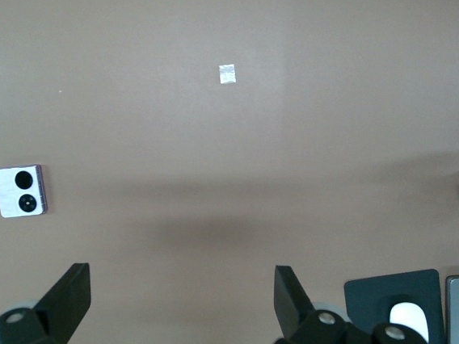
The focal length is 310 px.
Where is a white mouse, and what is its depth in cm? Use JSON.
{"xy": [406, 313], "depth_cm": 52.6}
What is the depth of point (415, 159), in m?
0.515
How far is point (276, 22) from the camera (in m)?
0.498
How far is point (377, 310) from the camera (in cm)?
54.3
